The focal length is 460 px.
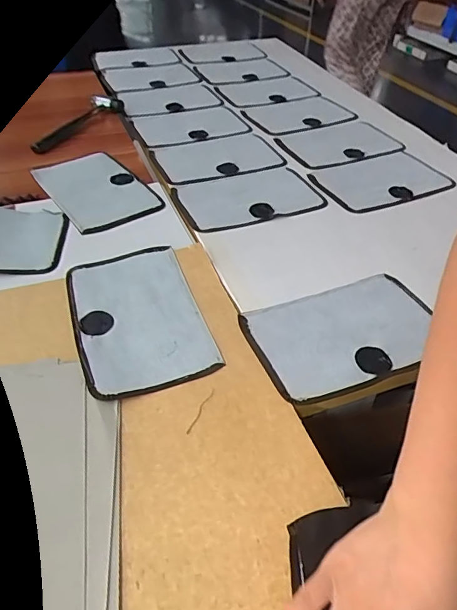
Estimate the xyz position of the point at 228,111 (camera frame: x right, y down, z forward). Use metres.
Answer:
(-0.001, -0.415, 0.999)

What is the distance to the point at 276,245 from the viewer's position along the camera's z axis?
69.4 centimetres

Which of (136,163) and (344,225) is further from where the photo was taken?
(136,163)

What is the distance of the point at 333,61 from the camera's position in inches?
80.16

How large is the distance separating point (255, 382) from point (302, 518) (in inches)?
5.42

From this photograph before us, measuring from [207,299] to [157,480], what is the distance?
8.91 inches

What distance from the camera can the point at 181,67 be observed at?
1167 millimetres

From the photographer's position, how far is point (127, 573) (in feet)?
1.145

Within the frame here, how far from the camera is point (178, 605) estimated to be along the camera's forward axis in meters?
0.336

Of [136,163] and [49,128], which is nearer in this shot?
[136,163]

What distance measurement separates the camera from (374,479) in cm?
110.3

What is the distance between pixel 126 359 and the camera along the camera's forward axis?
49.1 cm

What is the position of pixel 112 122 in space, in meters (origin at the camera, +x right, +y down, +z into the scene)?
(-0.241, -0.381, 0.970)

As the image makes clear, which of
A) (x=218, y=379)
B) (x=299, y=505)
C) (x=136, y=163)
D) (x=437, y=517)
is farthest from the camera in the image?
(x=136, y=163)

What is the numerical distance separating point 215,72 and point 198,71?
0.041 meters

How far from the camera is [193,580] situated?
0.348 metres

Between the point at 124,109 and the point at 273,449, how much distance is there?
0.845 metres

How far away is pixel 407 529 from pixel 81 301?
41.5 centimetres

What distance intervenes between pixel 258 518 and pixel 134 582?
0.105m

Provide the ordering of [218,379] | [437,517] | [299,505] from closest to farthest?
1. [437,517]
2. [299,505]
3. [218,379]

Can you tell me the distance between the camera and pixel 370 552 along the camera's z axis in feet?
0.931

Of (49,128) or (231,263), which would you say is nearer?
(231,263)

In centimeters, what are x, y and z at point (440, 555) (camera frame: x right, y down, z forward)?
(12.2, 14.4, 26.8)
